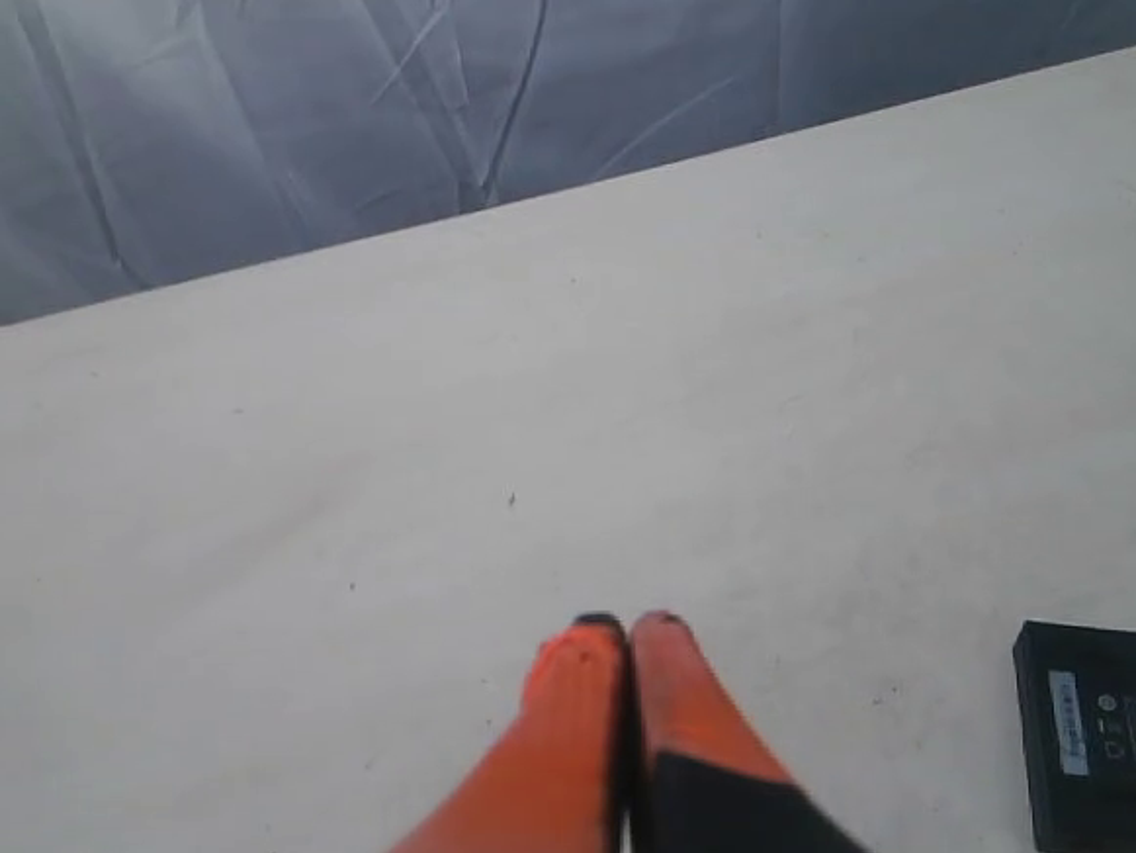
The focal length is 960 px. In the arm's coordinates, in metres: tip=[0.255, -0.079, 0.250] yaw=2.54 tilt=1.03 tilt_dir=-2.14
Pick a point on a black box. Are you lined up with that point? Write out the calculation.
Black box: pixel (1109, 763)
Going straight down, the gripper lands: below the picture
Gap right in the picture: about 0.163 m
Gap up in the picture: about 0.075 m
Picture right, in the arm's axes = (cos(yaw), sin(yaw)) = (cos(2.54), sin(2.54)) = (-0.824, 0.566)
Picture up, in the arm's axes = (-sin(yaw), cos(yaw)) = (-0.566, -0.824)
Move = gap right * picture right + gap up * picture up = 0.163 * (-0.824, 0.566) + 0.075 * (-0.566, -0.824) = (-0.177, 0.030) m
Target = tip + move = (0.255, -0.079) + (-0.177, 0.030) = (0.078, -0.049) m
Length of the move = sqrt((-0.177)^2 + 0.030^2) = 0.180 m
Lined up (within 0.02 m)? 0.180 >= 0.02, so no
